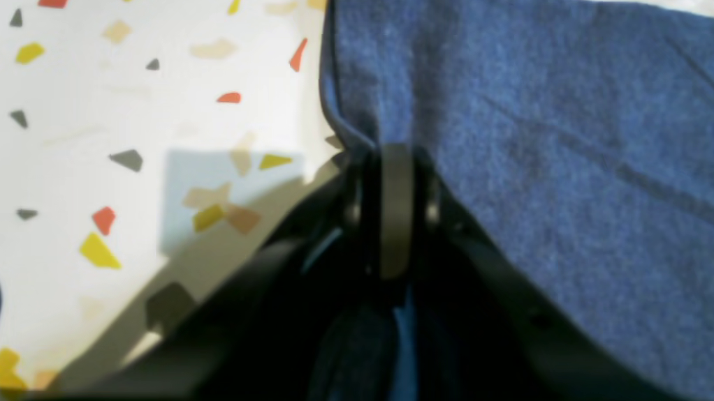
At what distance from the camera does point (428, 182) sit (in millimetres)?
98

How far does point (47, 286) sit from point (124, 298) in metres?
0.022

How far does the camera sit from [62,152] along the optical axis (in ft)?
0.427

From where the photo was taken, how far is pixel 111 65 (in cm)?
14.1

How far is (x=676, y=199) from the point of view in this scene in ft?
0.453

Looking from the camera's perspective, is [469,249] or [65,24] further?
[65,24]

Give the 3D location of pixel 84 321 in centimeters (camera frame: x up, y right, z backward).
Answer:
(-3.5, -7.8, -11.5)

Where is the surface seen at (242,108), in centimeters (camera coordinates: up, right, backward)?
(3.3, -4.0, -13.8)

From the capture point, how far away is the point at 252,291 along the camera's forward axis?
0.231 ft

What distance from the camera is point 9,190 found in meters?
0.125

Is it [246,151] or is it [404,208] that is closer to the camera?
[404,208]

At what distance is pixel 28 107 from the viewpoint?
0.441 feet

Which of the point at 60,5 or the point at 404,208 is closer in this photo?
the point at 404,208

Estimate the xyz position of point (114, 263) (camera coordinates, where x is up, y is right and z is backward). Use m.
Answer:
(-0.019, -0.073, -0.121)

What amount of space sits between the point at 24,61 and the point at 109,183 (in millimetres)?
58

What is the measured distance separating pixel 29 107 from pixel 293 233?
112mm

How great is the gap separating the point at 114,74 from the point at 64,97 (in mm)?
18

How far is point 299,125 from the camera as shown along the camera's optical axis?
5.42 inches

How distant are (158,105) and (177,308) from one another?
7.0 cm

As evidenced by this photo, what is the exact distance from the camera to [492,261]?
0.248 ft

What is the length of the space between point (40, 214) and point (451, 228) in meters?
0.125
